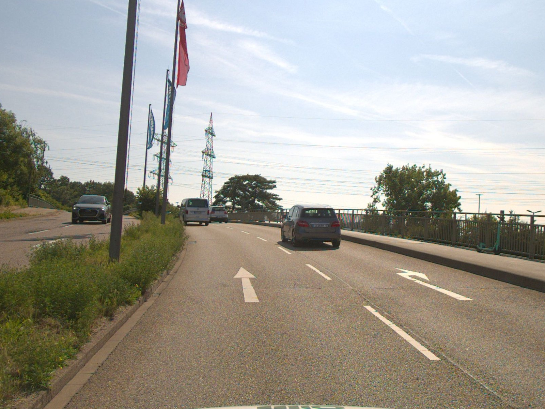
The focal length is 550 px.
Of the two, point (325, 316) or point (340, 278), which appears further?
point (340, 278)

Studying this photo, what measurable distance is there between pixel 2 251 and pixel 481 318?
10.9 m

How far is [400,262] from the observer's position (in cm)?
1517

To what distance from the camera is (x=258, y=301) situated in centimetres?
878

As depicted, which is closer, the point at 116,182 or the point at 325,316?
the point at 325,316

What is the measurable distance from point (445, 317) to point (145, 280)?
470 centimetres

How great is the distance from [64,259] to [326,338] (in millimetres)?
4195

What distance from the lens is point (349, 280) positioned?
37.3 ft

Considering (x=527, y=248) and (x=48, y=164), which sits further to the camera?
(x=48, y=164)

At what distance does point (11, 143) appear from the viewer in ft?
130

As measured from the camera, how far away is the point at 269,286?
10.4 m

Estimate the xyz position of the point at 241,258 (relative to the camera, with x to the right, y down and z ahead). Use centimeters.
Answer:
(-89, 147, 1572)

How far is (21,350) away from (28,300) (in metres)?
2.16

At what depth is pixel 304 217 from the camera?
1939cm

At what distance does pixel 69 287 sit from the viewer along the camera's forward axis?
21.6ft

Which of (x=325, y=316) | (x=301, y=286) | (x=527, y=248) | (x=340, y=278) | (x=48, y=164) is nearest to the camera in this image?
(x=325, y=316)

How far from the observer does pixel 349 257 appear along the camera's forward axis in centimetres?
1645

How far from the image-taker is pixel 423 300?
9.04m

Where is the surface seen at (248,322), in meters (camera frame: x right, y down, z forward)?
(-0.31, 1.47, 7.19)

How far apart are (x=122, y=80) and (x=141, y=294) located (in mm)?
4331

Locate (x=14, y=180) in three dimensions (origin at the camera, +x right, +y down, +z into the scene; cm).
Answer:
(-2383, -209, 5070)

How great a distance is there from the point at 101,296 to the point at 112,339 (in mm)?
551

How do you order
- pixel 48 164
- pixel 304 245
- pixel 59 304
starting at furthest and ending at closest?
pixel 48 164, pixel 304 245, pixel 59 304
